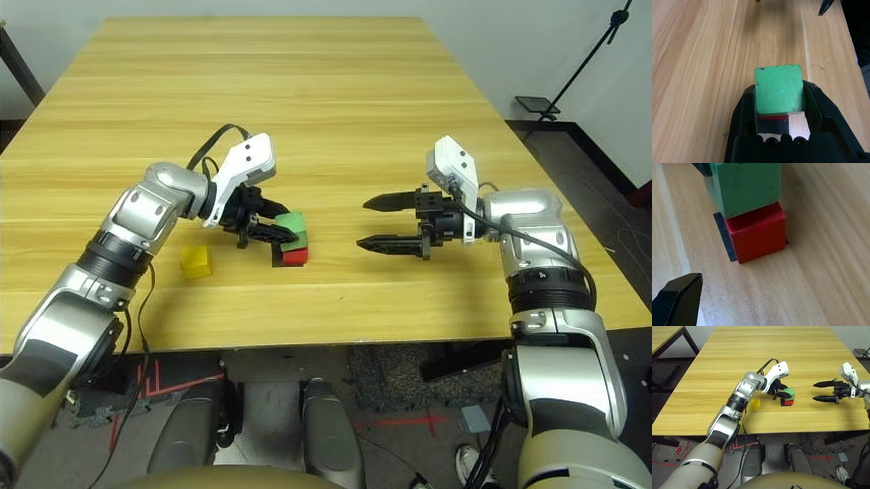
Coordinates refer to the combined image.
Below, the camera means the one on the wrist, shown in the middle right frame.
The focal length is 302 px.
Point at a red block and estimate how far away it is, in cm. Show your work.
Position in the image: (758, 231)
Opposite edges: (731, 242), (786, 224)
Size in the image = sqrt((786 - 731)^2 + (242 - 224)^2) = 58 px
True size: about 4.1 cm
Depth = focal length * true size / size in the image = 302 * 4.1 / 58 = 21.3 cm
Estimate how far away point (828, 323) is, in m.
0.206
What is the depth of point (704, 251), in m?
0.244
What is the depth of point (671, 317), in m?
0.092
